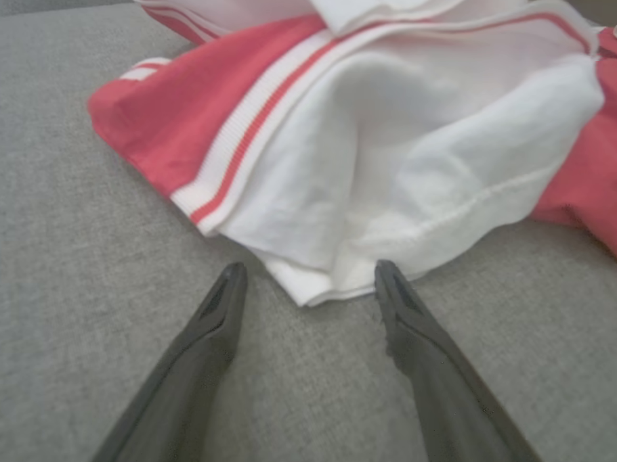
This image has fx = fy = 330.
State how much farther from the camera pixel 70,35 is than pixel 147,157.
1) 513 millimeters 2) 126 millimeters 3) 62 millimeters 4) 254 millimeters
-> 3
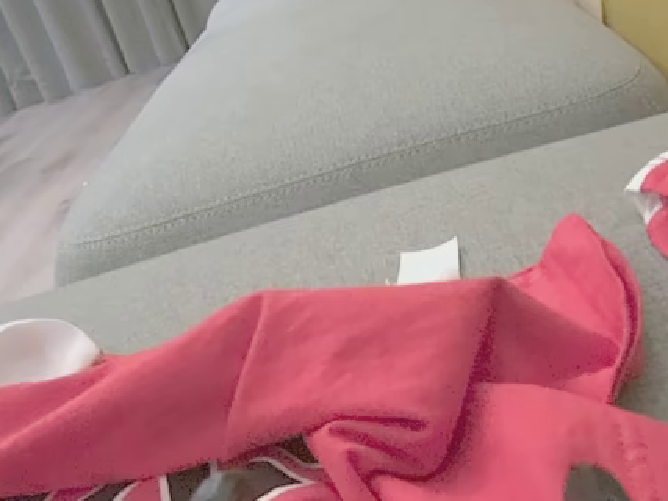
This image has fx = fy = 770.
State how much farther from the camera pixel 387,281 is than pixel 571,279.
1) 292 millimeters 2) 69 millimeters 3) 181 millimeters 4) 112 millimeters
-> 2
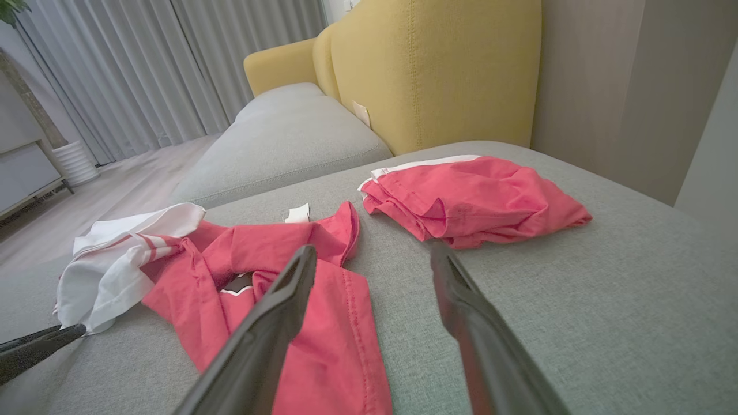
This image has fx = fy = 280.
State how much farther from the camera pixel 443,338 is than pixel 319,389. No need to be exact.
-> 27 millimeters.
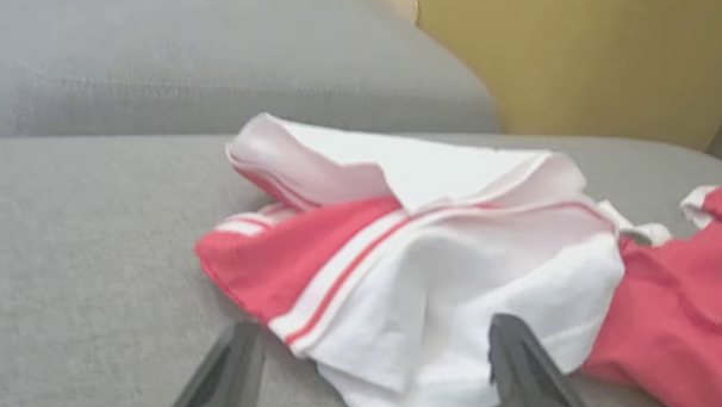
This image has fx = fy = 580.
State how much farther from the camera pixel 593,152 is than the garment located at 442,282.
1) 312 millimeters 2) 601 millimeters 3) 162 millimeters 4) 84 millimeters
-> 1
